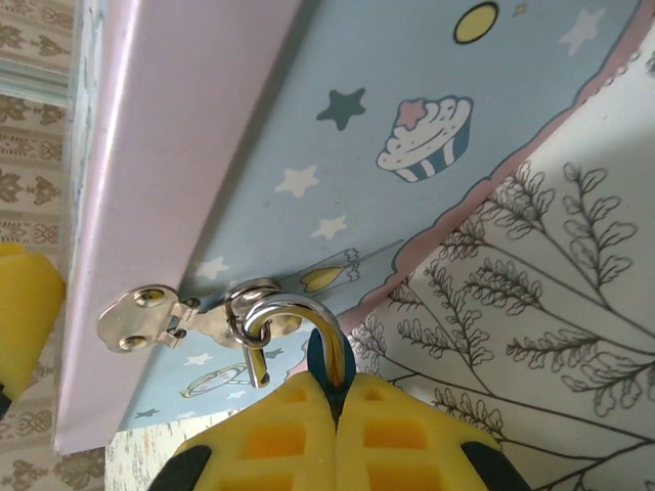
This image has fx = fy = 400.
Measured from the camera, the point at (392, 168) is 7 centimetres away.
The point at (615, 158) sits 7 centimetres from the camera.
The point at (526, 183) lies at roughly 8 centimetres from the camera.
The point at (539, 311) sits 8 centimetres from the camera.
